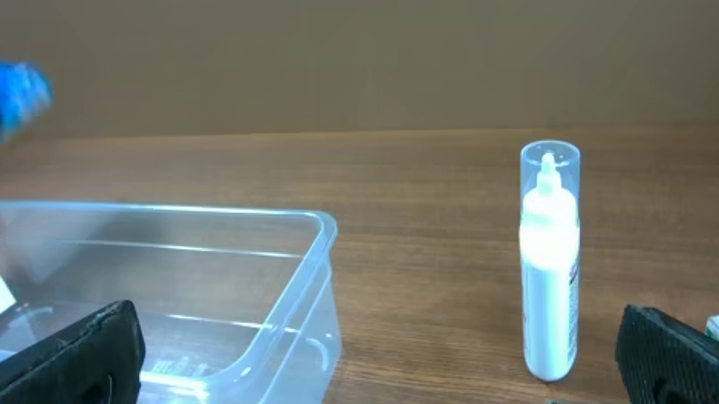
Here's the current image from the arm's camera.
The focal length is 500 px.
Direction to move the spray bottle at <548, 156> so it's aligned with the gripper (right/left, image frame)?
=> left
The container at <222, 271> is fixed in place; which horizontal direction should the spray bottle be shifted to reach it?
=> left
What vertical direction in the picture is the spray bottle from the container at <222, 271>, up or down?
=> up
